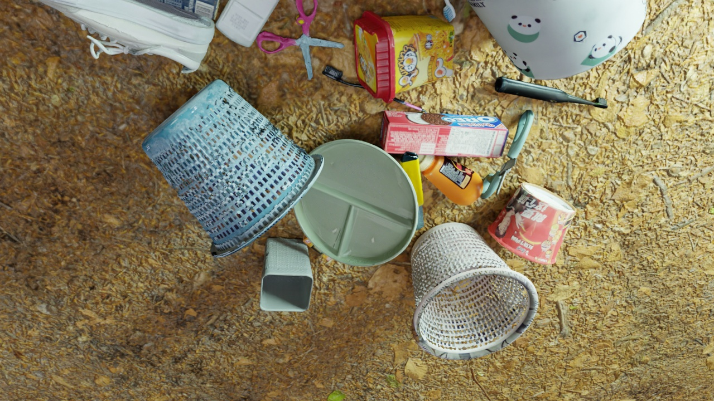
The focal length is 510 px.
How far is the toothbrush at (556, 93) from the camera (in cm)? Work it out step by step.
Edges: (494, 83), (607, 104)
Physical span across the view ≈ 19.3 cm
Span in pixels = √((607 - 494)² + (104 - 83)²) = 115 px
Distance from the camera = focal length × physical span / span in pixels = 510 × 19.3 / 115 = 85.6 cm
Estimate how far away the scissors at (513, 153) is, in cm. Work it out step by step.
Edges: (532, 110), (483, 199)
Physical span across the view ≈ 17.5 cm
Span in pixels = √((532 - 483)² + (199 - 110)²) = 102 px
Distance from the camera = focal length × physical span / span in pixels = 510 × 17.5 / 102 = 87.5 cm
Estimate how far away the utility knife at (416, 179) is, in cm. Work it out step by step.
Edges: (405, 152), (423, 226)
Physical span across the view ≈ 13.6 cm
Span in pixels = √((423 - 405)² + (226 - 152)²) = 76 px
Distance from the camera = focal length × physical span / span in pixels = 510 × 13.6 / 76 = 91.3 cm
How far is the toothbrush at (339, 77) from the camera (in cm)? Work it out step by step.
Edges: (325, 67), (423, 112)
Physical span across the view ≈ 17.4 cm
Span in pixels = √((423 - 325)² + (112 - 67)²) = 108 px
Distance from the camera = focal length × physical span / span in pixels = 510 × 17.4 / 108 = 82.2 cm
